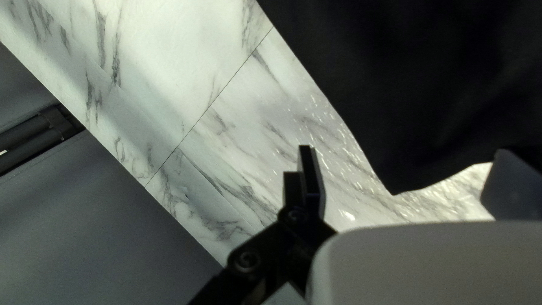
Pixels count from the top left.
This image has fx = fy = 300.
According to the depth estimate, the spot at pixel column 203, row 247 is 19.0 inches from the camera.
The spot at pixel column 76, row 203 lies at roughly 17.1 inches from the camera.
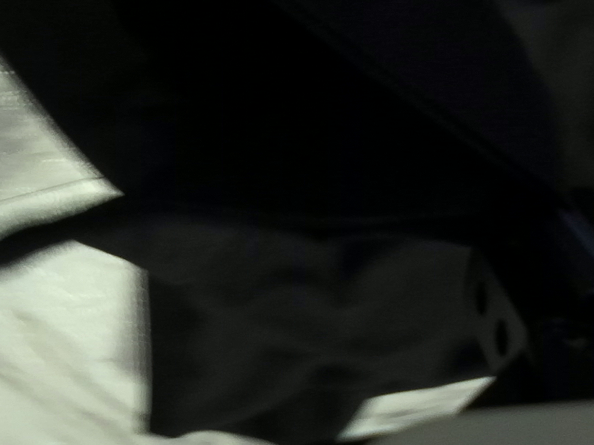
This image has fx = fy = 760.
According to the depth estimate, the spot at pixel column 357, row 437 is 15.0 inches from the camera.
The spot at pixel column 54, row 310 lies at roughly 13.3 inches from the camera.
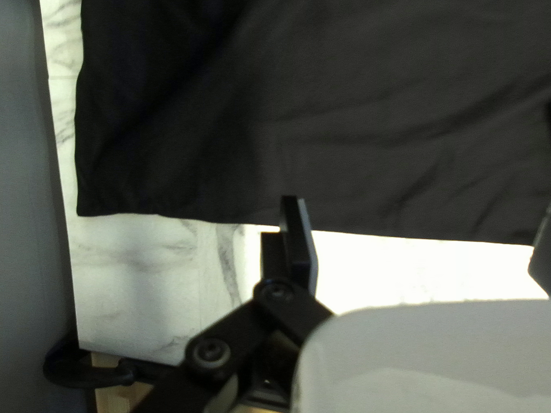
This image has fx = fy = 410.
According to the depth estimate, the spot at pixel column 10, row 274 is 15.8 inches from the camera.
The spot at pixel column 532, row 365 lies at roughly 2.7 inches from the camera.
